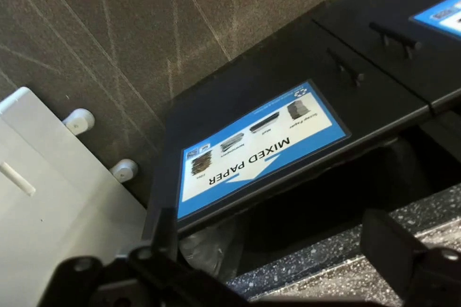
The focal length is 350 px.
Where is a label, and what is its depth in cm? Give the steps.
Position in the image: (290, 126)
Endpoints: (181, 181), (327, 108)
Size in the image = √((327 - 181)² + (181 - 108)²) = 163 px
Real size ≈ 28.2 cm
Depth = focal length × real size / size in the image = 350 × 28.2 / 163 = 60.6 cm
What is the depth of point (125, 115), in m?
1.19
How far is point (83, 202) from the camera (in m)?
1.06
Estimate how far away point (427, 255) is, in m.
0.12
